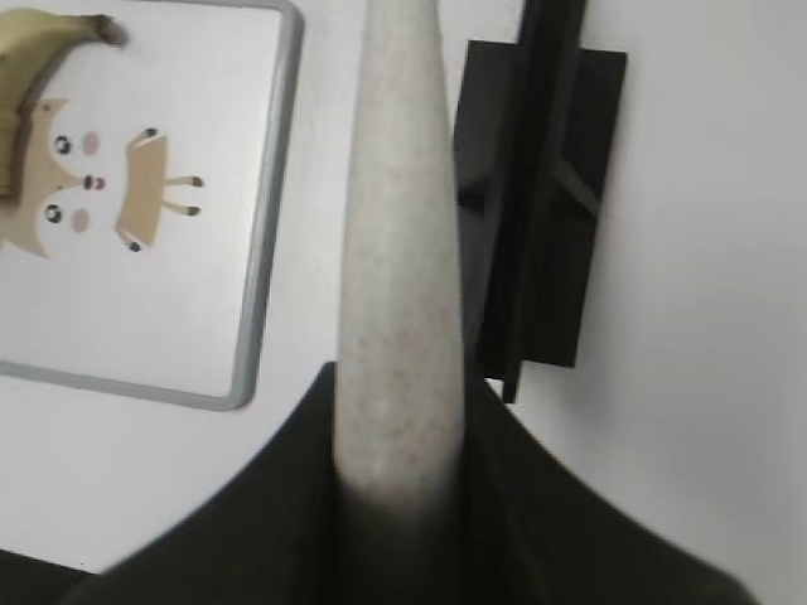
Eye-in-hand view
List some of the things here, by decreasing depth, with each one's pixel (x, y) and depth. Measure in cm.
- white cutting board: [172, 311], 34.0 cm
- yellow banana: [33, 42], 33.1 cm
- black stand: [535, 130], 19.5 cm

